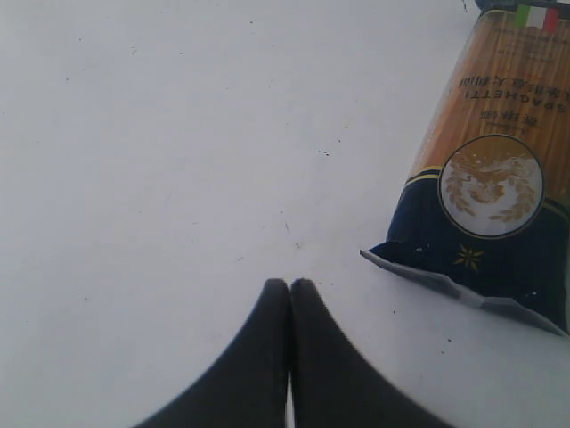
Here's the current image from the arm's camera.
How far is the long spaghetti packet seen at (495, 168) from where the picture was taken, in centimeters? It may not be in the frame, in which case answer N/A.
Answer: 25.0 centimeters
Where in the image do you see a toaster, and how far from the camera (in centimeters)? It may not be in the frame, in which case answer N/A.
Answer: N/A
